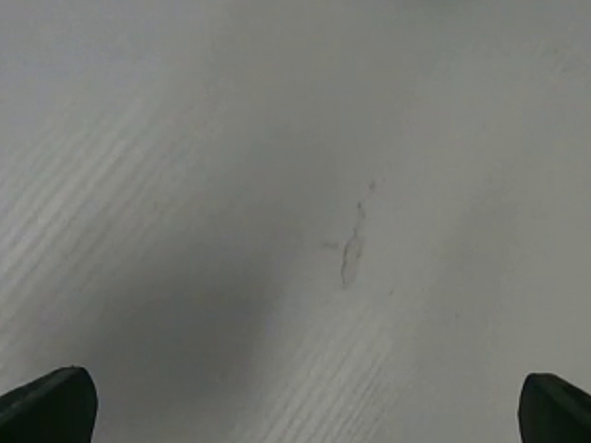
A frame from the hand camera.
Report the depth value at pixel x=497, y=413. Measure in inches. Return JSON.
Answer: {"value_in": 10.3}
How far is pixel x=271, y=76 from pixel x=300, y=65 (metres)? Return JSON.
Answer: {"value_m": 0.011}
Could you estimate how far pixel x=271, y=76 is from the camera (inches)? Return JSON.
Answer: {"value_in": 9.9}
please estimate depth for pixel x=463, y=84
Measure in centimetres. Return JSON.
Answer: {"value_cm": 26.7}
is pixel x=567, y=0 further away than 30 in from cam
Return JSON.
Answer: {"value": false}
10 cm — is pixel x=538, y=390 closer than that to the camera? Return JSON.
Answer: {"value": false}
